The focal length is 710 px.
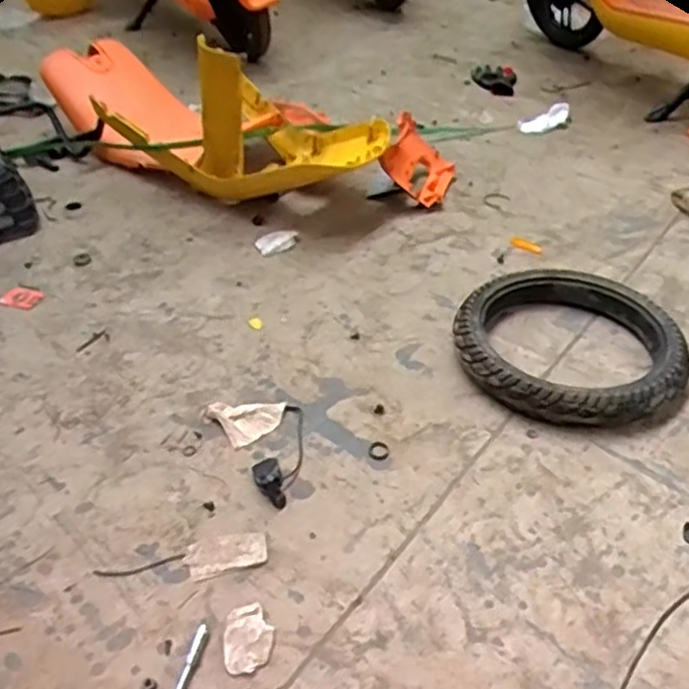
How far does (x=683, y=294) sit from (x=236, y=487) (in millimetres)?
898

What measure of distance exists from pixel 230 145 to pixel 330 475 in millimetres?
757

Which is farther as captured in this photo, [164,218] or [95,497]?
[164,218]

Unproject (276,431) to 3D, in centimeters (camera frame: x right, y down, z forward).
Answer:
(-10.1, 13.0, 106.2)

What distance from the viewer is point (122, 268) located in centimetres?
136.0

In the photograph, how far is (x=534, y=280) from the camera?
1278mm

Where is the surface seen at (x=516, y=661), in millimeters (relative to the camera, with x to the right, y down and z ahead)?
(194, 358, 803)

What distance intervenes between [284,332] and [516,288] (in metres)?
0.42

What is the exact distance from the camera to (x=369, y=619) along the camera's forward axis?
2.762 feet

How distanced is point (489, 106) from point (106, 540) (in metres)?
1.58

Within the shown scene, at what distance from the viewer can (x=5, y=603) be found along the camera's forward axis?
0.85 metres

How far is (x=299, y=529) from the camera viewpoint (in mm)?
935

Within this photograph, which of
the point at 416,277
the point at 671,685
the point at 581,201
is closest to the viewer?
the point at 671,685

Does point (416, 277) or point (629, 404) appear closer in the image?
point (629, 404)

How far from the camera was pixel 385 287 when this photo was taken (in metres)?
1.35

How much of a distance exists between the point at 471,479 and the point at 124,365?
58.2 centimetres

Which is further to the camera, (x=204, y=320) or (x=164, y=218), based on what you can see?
(x=164, y=218)

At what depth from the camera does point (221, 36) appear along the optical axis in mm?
2316

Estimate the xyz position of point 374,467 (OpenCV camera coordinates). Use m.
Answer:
(0.043, 0.176, 1.016)

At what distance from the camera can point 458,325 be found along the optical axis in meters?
1.17

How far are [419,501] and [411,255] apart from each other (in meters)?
0.58

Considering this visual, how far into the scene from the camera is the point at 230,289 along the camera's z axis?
4.318 feet

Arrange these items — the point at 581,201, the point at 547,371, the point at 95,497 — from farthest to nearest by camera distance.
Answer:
the point at 581,201 > the point at 547,371 > the point at 95,497
